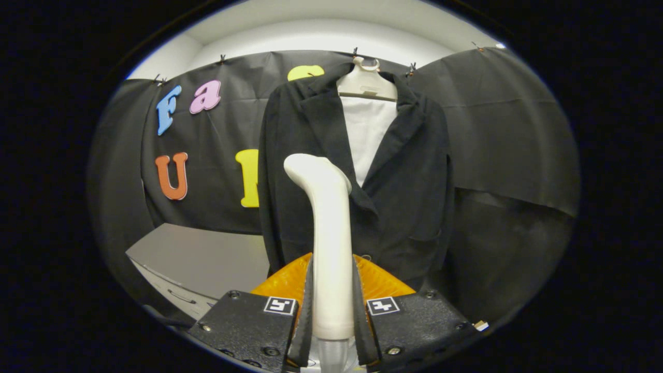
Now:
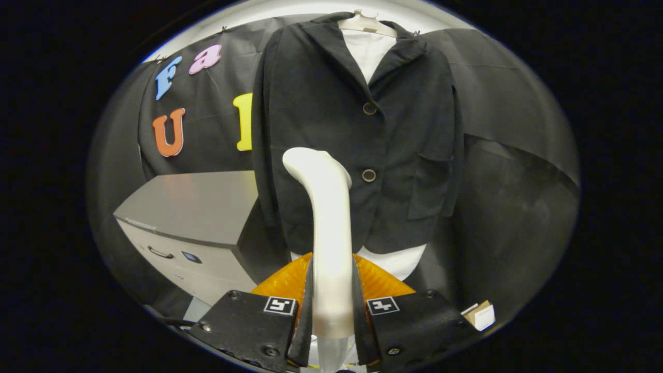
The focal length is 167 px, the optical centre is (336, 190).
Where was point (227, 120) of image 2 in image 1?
[230, 175]
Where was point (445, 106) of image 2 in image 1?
[437, 185]
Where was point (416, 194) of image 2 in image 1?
[406, 266]
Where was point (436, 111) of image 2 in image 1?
[429, 192]
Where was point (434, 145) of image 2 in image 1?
[424, 225]
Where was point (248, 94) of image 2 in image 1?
[251, 150]
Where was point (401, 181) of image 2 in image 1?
[392, 259]
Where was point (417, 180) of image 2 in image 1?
[406, 256]
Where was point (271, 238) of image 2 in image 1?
hidden
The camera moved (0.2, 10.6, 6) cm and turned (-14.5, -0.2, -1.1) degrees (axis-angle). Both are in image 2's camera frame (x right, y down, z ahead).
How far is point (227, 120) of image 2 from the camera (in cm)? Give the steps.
Same point in image 1: (230, 175)
Lens distortion: too large to triangulate
Estimated depth ≈ 57.0 cm
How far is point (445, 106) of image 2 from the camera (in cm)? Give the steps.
Same point in image 1: (437, 185)
Lens distortion: too large to triangulate
Estimated depth ≈ 23.7 cm
